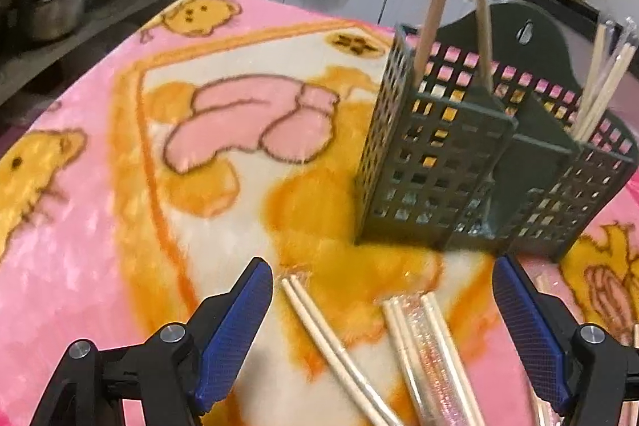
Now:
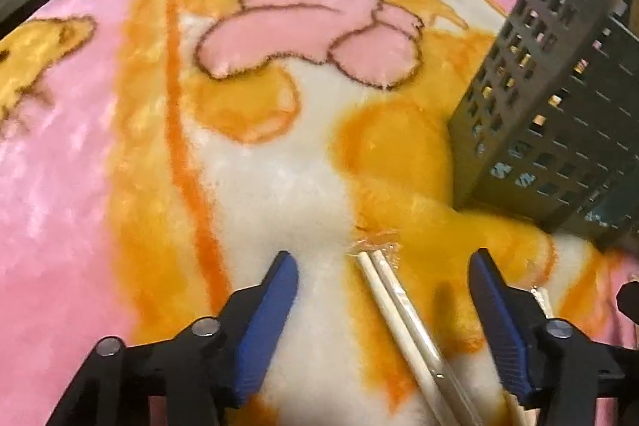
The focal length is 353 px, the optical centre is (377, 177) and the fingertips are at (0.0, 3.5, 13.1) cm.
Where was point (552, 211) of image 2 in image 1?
[440, 233]
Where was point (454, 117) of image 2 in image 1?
[357, 175]
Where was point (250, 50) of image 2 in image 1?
[202, 148]
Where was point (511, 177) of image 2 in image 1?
[389, 215]
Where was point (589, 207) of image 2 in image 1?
[468, 225]
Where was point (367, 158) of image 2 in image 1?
[289, 217]
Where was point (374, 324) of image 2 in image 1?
[295, 325]
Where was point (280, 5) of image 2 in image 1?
[222, 105]
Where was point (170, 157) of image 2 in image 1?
[157, 231]
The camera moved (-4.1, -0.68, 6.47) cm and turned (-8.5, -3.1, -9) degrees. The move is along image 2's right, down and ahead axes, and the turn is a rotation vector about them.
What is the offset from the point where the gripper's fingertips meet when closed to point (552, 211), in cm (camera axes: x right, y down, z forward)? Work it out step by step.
In image 1: (440, 233)
Lens distortion: too large to triangulate
Depth ≈ 16.3 cm
Right of the camera ≈ 8.9 cm
Down from the camera ≈ 1.7 cm
From the fingertips = (right, down, depth) - fingertips = (8.9, 1.7, 16.3) - (0.0, 3.5, 13.1) = (8.9, -1.8, 3.2) cm
Would the fingertips close on that exact spot? no
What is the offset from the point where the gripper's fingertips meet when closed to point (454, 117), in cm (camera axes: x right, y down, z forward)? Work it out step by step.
In image 1: (357, 175)
Lens distortion: small
Corrected for the turn = (357, 175) rotated by (8.5, 3.1, 9) degrees = (381, 121)
Shift in x = 381 - 454 = -73 px
Pixels from centre = 381 - 377 = 4 px
Depth = (focal length · move right - pixels from centre · move ahead) / shift = (353 · (-4.1) - 4 · 6.47) / (-73) = (-1447.3 - 25.88) / (-73) = -1473.18 / (-73) = 20.2 cm
Right of the camera ≈ 4.6 cm
Down from the camera ≈ -3.5 cm
From the fingertips = (right, down, depth) - fingertips = (4.6, -3.5, 20.2) - (0.0, 3.5, 13.1) = (4.6, -7.0, 7.1) cm
Would the fingertips close on that exact spot? no
